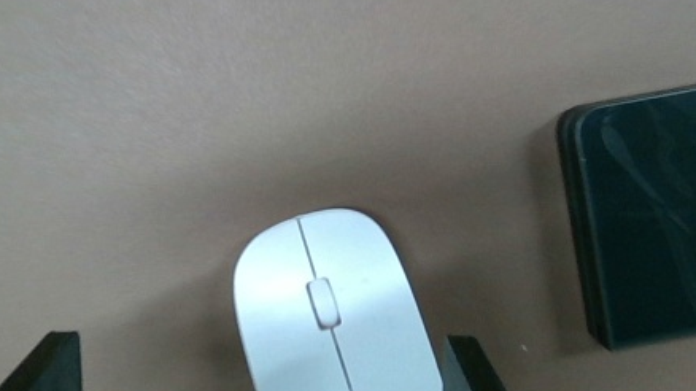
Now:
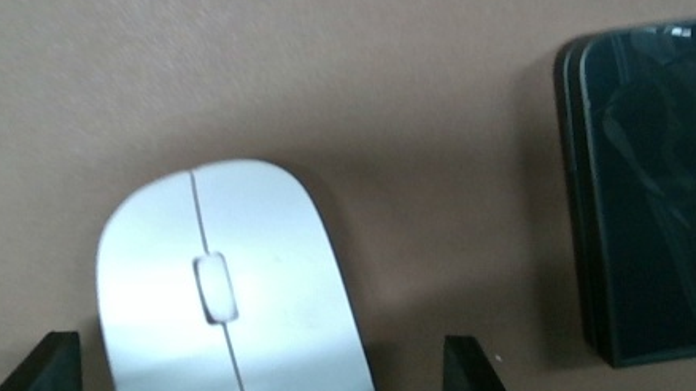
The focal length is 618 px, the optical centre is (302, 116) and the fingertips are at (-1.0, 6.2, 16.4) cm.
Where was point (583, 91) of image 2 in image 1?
[579, 149]
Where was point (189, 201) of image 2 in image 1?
[299, 240]
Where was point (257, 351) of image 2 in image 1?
[355, 347]
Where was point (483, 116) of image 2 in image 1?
[502, 164]
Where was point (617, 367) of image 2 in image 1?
[614, 351]
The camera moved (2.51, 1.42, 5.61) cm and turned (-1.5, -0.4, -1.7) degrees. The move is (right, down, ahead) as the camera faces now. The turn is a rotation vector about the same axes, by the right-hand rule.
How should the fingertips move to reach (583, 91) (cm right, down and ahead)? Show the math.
Same point in image 1: (579, 149)
Lens distortion: small
Without the rotation = (579, 149) rotated by (1.5, 0.4, 1.7) degrees = (583, 141)
Disparity in y = 141 − 91 = 50 px
Pixels from centre = 141 − 116 = 25 px
Depth = (focal length × move down − pixels from centre × move ahead) ÷ disparity = (618 × 1.42 − 25 × 5.61) ÷ 50 = (877.56 − 140.25) ÷ 50 = 737.31 ÷ 50 = 14.7 cm
Right of the camera = (x − centre x) × depth ÷ focal length = (583 − 302) × 14.7 ÷ 618 = 6.7 cm
Down from the camera = (y − centre y) × depth ÷ focal length = (91 − 116) × 14.7 ÷ 618 = -0.6 cm
From the fingertips = (right, down, depth) − fingertips = (6.7, -0.6, 14.7) − (-1.0, 6.2, 16.4) = (7.7, -6.8, -1.7) cm
Would the fingertips close on that exact spot? no
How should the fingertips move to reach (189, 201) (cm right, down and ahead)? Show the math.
Same point in image 1: (299, 240)
Lens distortion: small
Without the rotation = (299, 240) rotated by (1.5, 0.4, 1.7) degrees = (300, 223)
Disparity in x = 300 − 189 = 111 px
Pixels from centre = 300 − 302 = -2 px
Depth = (focal length × move right − pixels from centre × move ahead) ÷ disparity = (618 × 2.51 − (-2) × 5.61) ÷ 111 = (1551.18 − (-11.22)) ÷ 111 = 1562.4 ÷ 111 = 14.1 cm
Right of the camera = (x − centre x) × depth ÷ focal length = (189 − 302) × 14.1 ÷ 618 = -2.6 cm
Down from the camera = (y − centre y) × depth ÷ focal length = (201 − 116) × 14.1 ÷ 618 = 1.9 cm
From the fingertips = (right, down, depth) − fingertips = (-2.6, 1.9, 14.1) − (-1.0, 6.2, 16.4) = (-1.6, -4.3, -2.3) cm
Would the fingertips close on that exact spot? no
